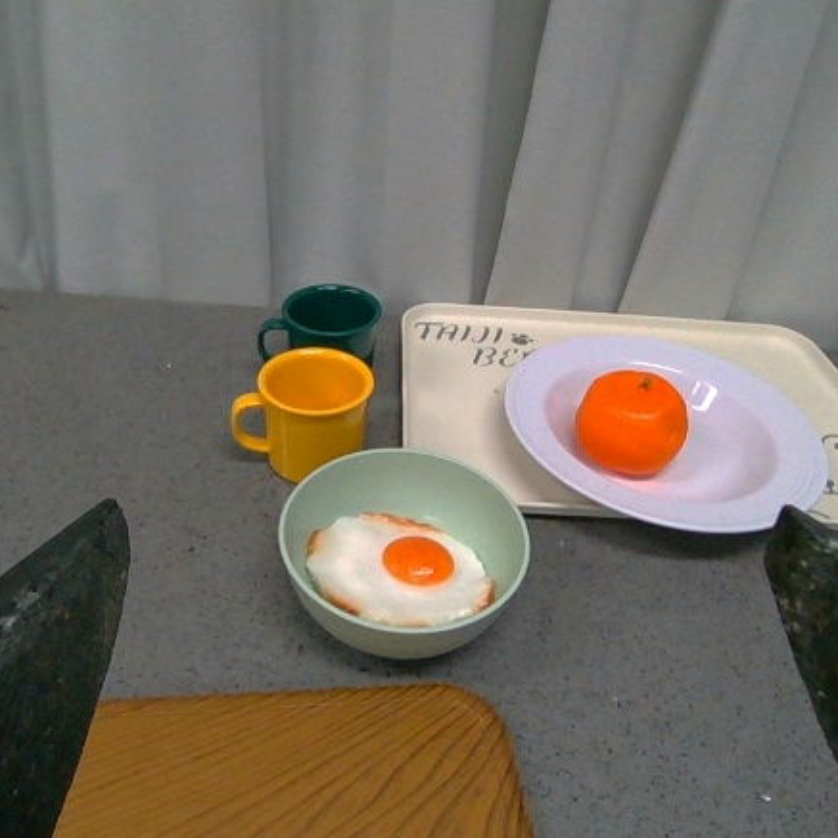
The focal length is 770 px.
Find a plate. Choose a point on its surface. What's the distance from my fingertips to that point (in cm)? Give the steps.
Where the fingertips would meet: pixel (448, 528), depth ≈ 10.2 cm
Plate: pixel (752, 459), depth ≈ 56.5 cm
Forward = object depth − fingertip depth = 56.5 − 10.2 = 46.3 cm
Right of the fingertips ≈ 27.3 cm
Down from the fingertips ≈ 3.4 cm
Distance = √(forward² + right² + down²) = √(46.3² + 27.3² + 3.4²) = 53.9 cm
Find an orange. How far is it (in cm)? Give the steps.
Pixel: (629, 415)
Edge pixels: (576, 423), (687, 423)
Apparent size = 687 − 576 = 111 px
Physical size ≈ 7.3 cm
Depth = focal length × physical size ÷ apparent size = 770 × 7.3 ÷ 111 = 50.6 cm
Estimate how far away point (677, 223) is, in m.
0.655
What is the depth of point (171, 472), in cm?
52.8
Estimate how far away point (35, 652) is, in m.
0.075
